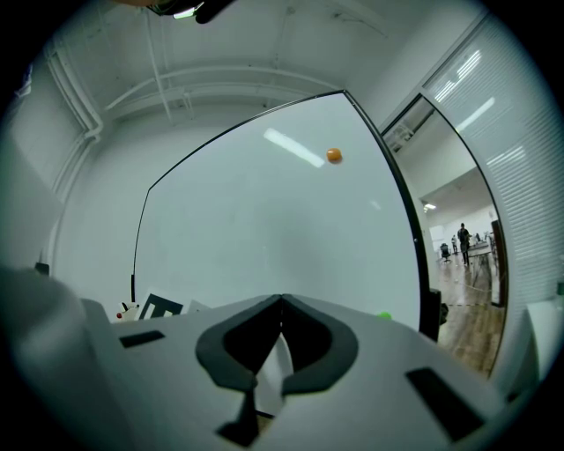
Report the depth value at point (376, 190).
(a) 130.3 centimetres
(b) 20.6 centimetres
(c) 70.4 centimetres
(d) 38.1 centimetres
b

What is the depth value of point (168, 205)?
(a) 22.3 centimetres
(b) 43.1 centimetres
b

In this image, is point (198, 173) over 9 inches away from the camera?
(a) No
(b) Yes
b

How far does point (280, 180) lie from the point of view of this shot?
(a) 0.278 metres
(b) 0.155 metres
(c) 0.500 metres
a

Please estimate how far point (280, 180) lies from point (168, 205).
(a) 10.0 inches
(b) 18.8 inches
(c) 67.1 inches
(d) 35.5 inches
b

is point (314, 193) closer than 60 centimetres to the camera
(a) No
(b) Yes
b

